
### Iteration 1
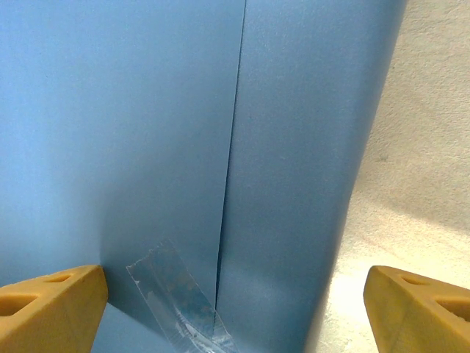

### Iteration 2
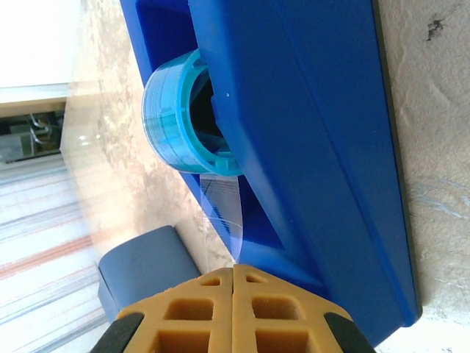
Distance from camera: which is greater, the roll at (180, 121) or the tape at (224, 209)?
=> The tape.
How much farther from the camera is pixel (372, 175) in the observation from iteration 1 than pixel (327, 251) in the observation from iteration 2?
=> 3.4 cm.
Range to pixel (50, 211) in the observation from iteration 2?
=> 80.5 cm.
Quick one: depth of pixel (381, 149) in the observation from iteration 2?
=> 9.6 cm.
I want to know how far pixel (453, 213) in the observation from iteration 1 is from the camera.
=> 10.9 cm.
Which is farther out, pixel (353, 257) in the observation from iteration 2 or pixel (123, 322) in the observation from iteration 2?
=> Pixel (353, 257) in the observation from iteration 2.
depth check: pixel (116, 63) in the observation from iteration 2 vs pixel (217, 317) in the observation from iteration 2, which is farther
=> Pixel (116, 63) in the observation from iteration 2.
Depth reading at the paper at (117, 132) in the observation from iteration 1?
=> 8.6 cm.
